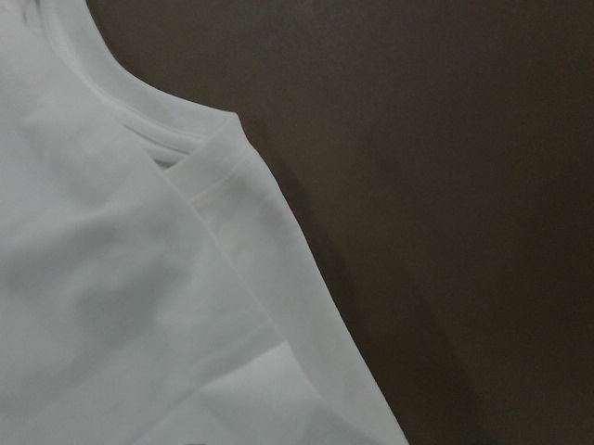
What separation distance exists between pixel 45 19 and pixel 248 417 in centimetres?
24.9

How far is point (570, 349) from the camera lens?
0.632ft

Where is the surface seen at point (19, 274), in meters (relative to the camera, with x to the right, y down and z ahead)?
(-0.143, 0.028, 0.220)

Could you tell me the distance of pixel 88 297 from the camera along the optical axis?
0.216m

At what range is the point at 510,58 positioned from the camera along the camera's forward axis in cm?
21.3

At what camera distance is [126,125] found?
0.768 feet

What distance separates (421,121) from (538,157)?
5.7 centimetres

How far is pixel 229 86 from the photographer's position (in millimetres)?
230

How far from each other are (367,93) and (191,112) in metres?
0.093

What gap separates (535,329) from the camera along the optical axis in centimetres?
19.6

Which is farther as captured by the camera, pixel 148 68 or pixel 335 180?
pixel 148 68

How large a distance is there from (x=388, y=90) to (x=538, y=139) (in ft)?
0.249

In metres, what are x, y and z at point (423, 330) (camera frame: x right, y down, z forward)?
(0.059, 0.052, 0.202)

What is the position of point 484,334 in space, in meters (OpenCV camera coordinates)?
(0.086, 0.052, 0.198)

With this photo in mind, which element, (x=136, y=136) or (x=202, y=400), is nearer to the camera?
(x=202, y=400)

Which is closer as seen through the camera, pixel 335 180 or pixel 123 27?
pixel 335 180

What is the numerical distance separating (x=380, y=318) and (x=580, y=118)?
135mm

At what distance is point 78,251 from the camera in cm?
21.7

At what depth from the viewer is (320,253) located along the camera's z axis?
214mm

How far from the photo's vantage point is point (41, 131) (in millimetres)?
222

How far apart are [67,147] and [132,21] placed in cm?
8.2
